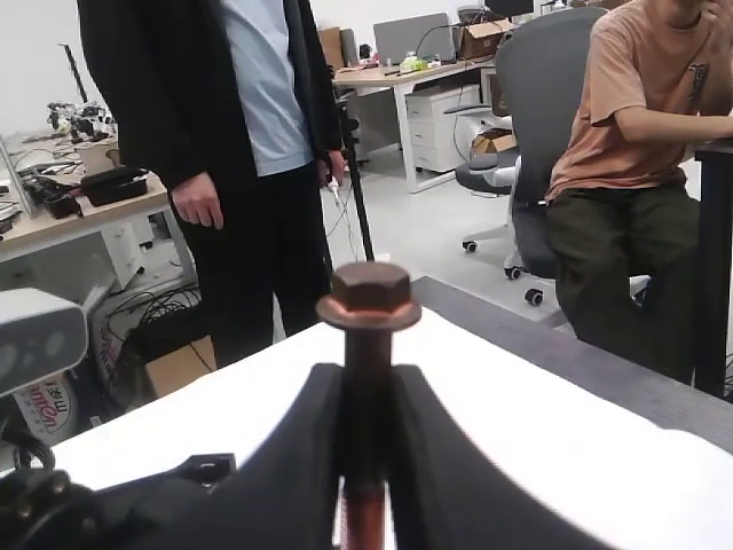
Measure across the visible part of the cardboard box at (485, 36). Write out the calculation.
Physical size: about 18.7 cm
Edges: (483, 23), (489, 55)
Size in pixels = sqrt((489 - 483)^2 + (55 - 23)^2) = 33 px
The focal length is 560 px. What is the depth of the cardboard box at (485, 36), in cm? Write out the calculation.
Depth = focal length * physical size / size in pixels = 560 * 18.7 / 33 = 317.3 cm
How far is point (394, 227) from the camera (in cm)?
301.2
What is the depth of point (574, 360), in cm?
60.0
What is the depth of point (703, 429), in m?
0.483
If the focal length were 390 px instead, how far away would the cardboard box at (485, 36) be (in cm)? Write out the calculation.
Depth = focal length * physical size / size in pixels = 390 * 18.7 / 33 = 221.0 cm
